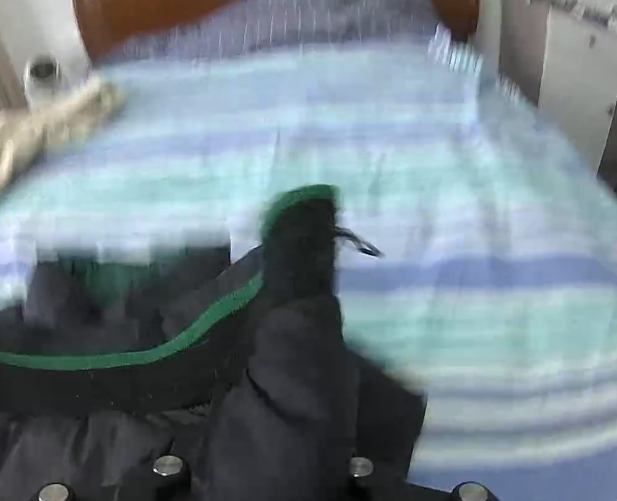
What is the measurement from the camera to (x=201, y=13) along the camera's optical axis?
48.75 inches

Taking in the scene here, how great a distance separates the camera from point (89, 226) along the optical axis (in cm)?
40.3

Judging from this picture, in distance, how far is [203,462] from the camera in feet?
0.230

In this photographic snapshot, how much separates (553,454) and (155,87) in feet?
3.399

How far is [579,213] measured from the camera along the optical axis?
33.9 centimetres

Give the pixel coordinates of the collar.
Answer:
(52, 360)

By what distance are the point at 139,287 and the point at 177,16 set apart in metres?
1.427

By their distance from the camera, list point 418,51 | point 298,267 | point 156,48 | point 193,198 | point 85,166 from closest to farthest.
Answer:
point 298,267, point 193,198, point 85,166, point 418,51, point 156,48

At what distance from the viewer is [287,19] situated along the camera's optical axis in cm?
102.9

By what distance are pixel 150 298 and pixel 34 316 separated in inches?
4.65

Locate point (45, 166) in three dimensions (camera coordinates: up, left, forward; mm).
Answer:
(176, 490, 578)

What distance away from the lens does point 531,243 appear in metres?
0.317

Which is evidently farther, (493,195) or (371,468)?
(493,195)

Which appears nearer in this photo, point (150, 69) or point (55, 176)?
point (55, 176)

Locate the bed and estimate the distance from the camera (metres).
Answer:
(514, 297), 0.275 metres

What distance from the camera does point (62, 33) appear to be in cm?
138.4

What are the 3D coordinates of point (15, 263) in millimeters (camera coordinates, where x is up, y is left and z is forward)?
(-5, 355, 360)

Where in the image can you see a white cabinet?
(574, 70)

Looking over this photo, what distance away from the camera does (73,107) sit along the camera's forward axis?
0.664 m

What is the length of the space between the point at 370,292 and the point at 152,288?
6.76 inches
